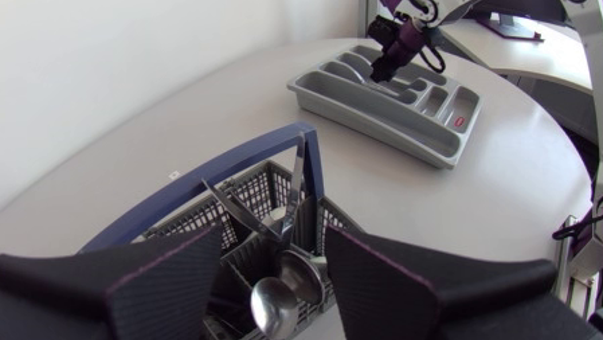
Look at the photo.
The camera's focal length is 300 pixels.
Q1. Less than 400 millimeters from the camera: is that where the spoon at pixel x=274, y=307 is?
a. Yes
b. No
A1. a

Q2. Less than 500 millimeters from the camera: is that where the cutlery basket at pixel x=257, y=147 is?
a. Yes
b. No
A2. a

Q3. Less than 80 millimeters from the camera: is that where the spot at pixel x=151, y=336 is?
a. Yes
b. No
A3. a

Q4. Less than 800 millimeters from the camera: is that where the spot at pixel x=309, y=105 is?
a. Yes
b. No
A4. a

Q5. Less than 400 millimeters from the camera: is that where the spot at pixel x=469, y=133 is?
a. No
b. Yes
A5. a

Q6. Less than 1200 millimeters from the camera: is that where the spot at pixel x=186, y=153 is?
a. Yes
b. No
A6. a

